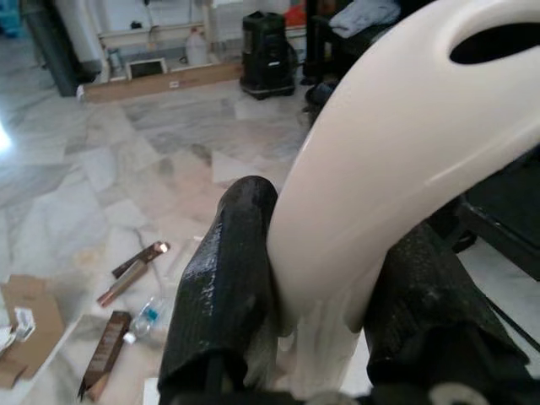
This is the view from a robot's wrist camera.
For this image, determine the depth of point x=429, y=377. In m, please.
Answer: approx. 0.085 meters
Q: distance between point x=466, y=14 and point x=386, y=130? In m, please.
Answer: approx. 0.028 meters
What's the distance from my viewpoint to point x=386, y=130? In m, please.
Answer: approx. 0.078 meters
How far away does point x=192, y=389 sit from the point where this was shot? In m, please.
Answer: approx. 0.081 meters
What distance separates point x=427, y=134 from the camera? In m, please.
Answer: approx. 0.073 meters
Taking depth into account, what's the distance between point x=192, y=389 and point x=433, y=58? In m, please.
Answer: approx. 0.092 meters
